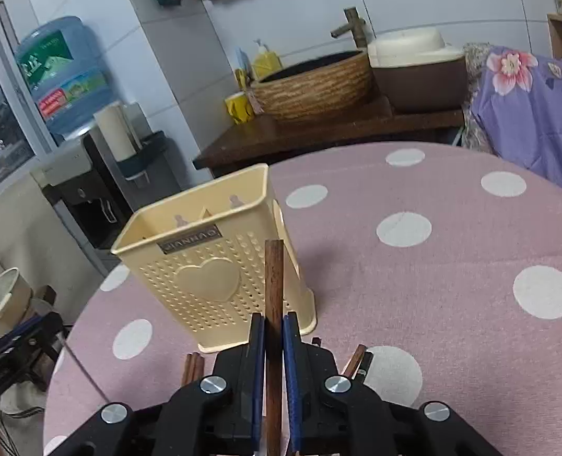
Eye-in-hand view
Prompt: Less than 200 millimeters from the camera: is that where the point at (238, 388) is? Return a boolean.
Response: True

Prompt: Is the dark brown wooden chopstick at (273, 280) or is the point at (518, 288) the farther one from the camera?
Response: The point at (518, 288) is further away.

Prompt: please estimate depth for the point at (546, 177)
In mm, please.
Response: About 530 millimeters.

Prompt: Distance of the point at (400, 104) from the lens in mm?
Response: The depth is 684 millimeters.

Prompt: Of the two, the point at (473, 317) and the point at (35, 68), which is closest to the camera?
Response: It's the point at (473, 317).

